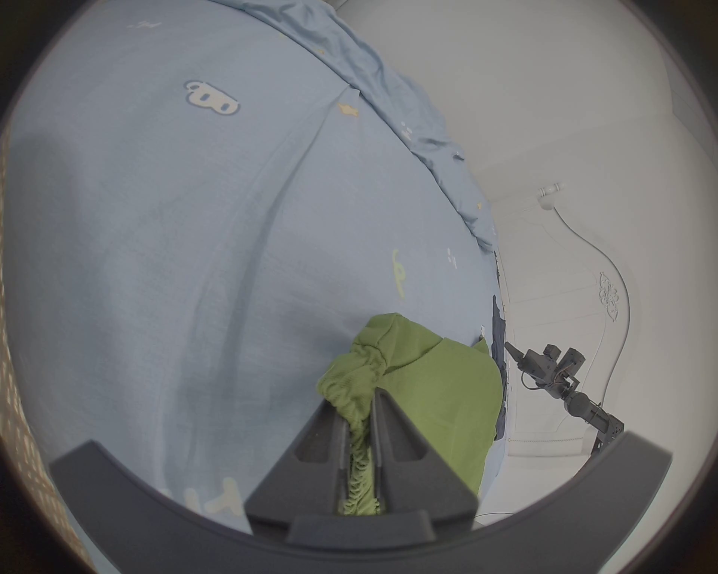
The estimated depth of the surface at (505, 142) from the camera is 1.018 meters.
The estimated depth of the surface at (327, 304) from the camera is 0.126 meters.
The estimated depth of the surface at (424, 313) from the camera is 0.219 meters.
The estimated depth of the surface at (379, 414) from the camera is 0.069 meters.
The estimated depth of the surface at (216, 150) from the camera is 0.087 meters.
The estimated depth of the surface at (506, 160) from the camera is 1.137 meters.
